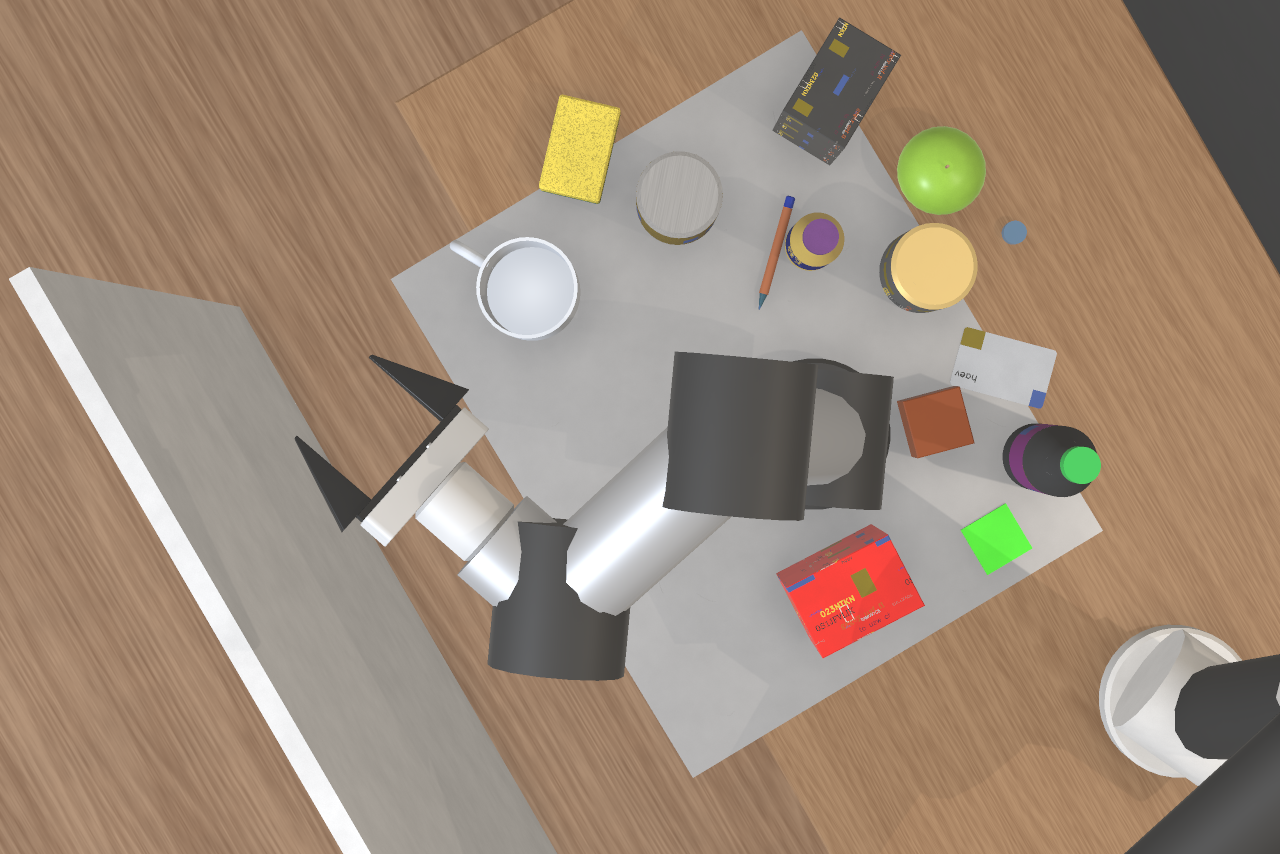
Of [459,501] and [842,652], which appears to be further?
[842,652]

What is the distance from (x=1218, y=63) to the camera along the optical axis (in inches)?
91.81

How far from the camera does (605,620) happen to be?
179.5cm

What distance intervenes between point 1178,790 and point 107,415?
1000 mm

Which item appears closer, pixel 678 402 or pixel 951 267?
pixel 678 402

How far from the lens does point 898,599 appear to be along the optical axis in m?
2.05

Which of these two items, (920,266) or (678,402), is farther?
(920,266)

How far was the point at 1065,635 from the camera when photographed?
2.20 meters

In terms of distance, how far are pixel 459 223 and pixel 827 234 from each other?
3.665 ft

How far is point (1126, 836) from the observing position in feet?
7.23

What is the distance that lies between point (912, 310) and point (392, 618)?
956 millimetres

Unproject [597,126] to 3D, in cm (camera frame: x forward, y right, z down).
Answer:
(216.0, -3.7, -26.5)

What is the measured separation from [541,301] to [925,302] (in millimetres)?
348

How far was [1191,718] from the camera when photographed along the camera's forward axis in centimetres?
200.4

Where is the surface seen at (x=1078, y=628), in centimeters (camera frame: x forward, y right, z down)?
(220.1, 39.4, 18.1)

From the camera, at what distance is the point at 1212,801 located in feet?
5.74

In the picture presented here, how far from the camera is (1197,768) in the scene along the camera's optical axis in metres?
2.06
